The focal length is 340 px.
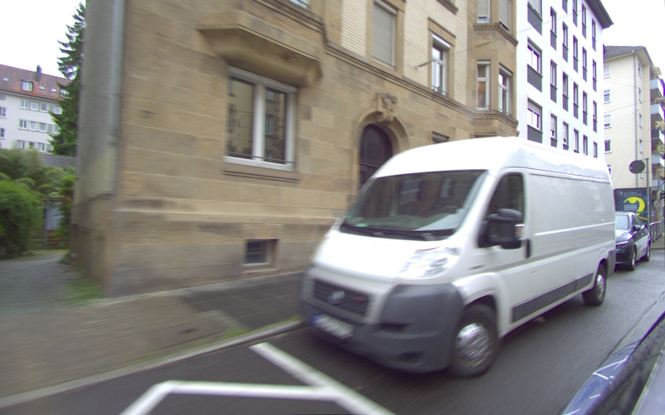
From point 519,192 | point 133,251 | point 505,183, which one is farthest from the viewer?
point 133,251

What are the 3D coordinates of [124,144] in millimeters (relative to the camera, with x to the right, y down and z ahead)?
(-3298, -932, 5580)

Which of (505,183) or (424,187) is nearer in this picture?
(505,183)

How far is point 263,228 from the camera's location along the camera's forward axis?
7.09 m

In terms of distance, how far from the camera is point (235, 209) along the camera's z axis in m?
6.75

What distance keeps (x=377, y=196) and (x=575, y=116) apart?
2245 centimetres

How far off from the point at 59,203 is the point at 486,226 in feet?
53.0

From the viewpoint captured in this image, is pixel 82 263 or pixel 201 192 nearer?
pixel 201 192

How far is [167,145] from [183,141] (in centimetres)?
30

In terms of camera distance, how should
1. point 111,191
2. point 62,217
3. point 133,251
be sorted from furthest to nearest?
point 62,217 > point 111,191 > point 133,251

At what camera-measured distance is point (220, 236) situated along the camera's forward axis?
6502 mm

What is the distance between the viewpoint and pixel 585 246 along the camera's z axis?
4.98 m

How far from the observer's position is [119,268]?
5.41m

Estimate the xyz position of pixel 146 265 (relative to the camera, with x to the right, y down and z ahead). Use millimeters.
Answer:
(-2991, 987, 5671)

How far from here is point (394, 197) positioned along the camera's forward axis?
209 inches

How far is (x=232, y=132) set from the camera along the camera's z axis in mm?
12756

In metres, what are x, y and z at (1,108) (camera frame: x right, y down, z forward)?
(-44.52, -12.52, 46.91)

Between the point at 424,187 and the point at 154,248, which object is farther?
the point at 154,248

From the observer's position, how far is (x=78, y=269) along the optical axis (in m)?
8.24

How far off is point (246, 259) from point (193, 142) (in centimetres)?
253

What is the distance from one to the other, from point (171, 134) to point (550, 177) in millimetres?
5886

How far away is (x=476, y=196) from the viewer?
3438 mm

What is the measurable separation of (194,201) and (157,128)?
134cm
